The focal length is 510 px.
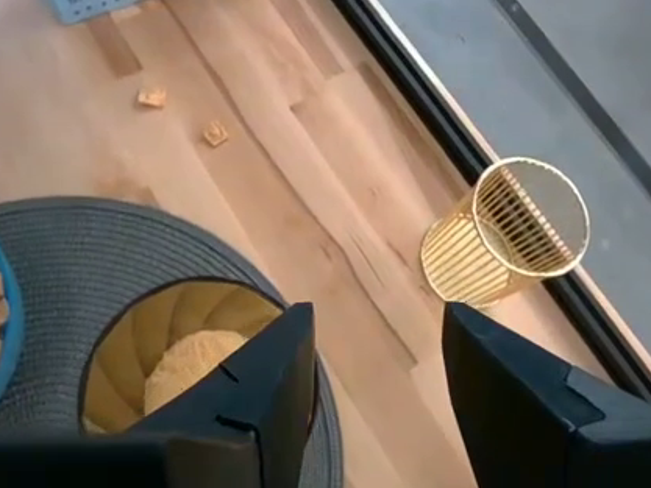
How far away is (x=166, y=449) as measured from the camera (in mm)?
37

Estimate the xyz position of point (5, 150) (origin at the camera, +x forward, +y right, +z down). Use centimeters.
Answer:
(39.0, -24.1, -7.1)

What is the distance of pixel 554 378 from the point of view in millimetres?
70

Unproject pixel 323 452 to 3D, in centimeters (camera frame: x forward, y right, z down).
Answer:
(34.4, -0.1, 14.2)

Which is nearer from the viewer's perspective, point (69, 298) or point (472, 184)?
point (69, 298)

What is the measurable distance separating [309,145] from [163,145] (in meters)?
0.12

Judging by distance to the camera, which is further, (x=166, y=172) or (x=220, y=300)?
(x=166, y=172)

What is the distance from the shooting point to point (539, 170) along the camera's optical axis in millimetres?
334

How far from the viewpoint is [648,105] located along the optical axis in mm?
1666

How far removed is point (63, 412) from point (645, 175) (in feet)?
5.71

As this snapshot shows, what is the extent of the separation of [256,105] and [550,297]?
295 millimetres

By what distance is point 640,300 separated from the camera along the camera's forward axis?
4.641 feet

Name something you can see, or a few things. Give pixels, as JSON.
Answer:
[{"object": "empty amber glass", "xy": [506, 233]}]

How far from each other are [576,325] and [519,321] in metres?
0.05

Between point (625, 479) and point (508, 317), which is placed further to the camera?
point (508, 317)

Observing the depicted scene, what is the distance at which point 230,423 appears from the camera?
0.200 feet

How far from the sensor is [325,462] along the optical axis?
1.122ft

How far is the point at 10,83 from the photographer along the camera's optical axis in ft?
1.34
